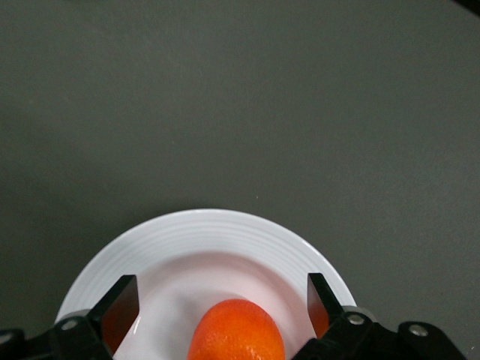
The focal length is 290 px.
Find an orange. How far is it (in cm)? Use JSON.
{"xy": [236, 333], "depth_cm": 17.2}
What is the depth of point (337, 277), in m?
0.20
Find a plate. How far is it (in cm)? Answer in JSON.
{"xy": [218, 240], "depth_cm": 20.4}
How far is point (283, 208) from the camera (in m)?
0.23
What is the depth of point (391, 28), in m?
0.24
